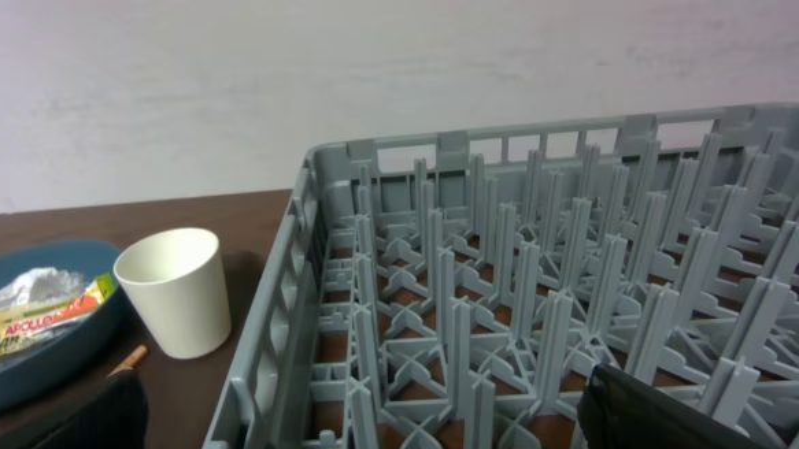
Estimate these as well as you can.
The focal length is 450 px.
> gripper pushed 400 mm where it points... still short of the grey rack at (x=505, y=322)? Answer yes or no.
no
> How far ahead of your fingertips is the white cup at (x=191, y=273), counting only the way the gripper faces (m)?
I'd say 0.197 m.
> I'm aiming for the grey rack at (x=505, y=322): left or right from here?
From what I can see, right.
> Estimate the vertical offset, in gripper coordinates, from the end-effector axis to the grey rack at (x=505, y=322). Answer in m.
The TCP, moving up or down in the tool frame to center on the grey rack at (x=505, y=322), needs to go 0.127 m down.
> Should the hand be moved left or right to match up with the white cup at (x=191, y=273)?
left
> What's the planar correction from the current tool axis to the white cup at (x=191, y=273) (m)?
Go 0.115 m to the left and 0.073 m down.
